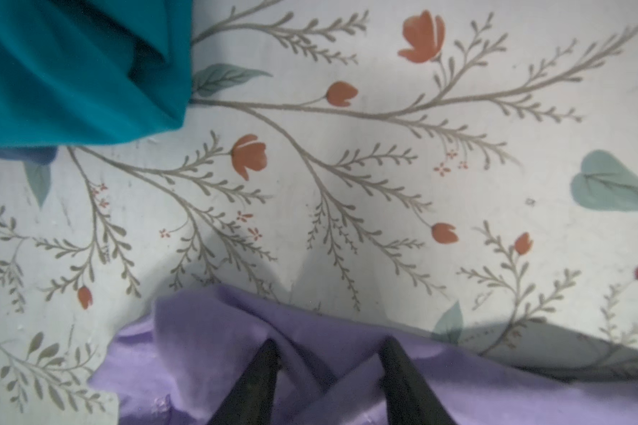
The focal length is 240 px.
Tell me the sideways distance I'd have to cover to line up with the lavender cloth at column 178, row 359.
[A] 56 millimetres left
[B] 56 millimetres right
[A] 56 millimetres left
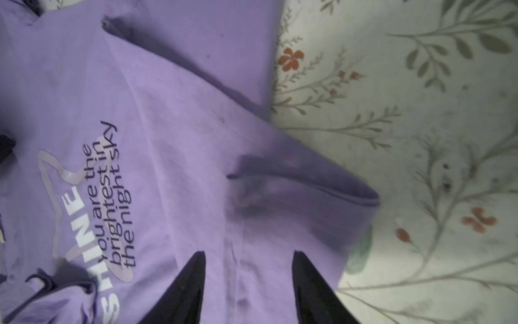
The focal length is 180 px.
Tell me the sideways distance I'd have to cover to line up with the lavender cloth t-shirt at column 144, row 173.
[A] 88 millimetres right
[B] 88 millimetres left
[B] 88 millimetres left
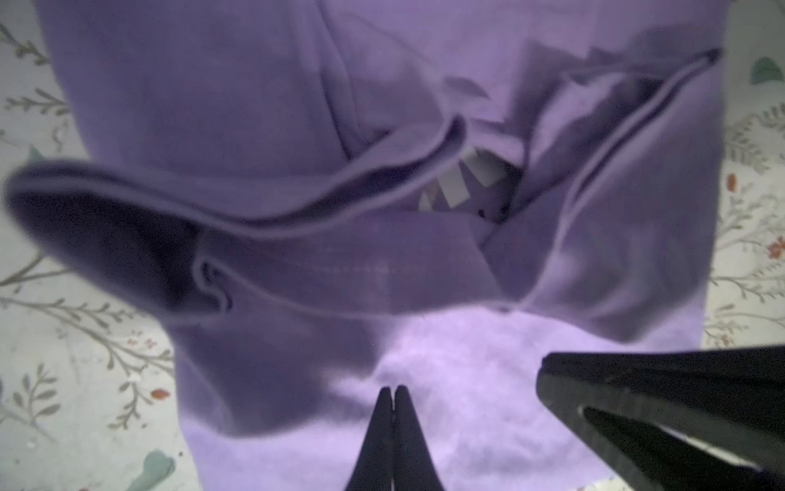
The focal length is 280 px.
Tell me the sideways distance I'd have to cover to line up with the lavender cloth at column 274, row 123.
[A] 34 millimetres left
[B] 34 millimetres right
[A] 34 millimetres left
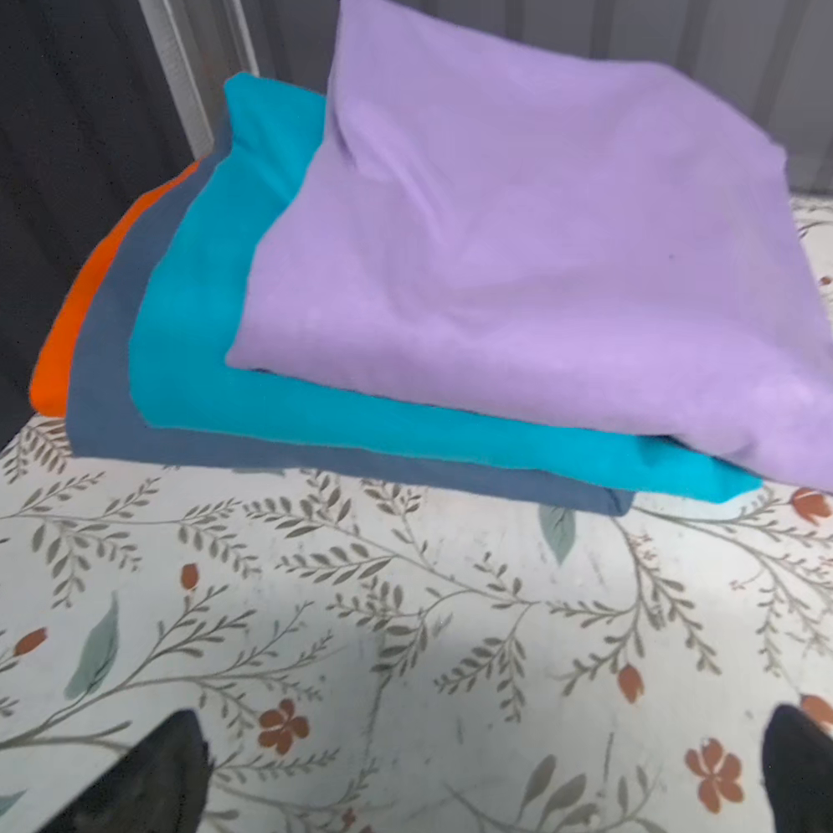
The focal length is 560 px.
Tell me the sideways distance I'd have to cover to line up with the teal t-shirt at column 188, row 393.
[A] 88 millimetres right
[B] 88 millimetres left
[B] 88 millimetres left
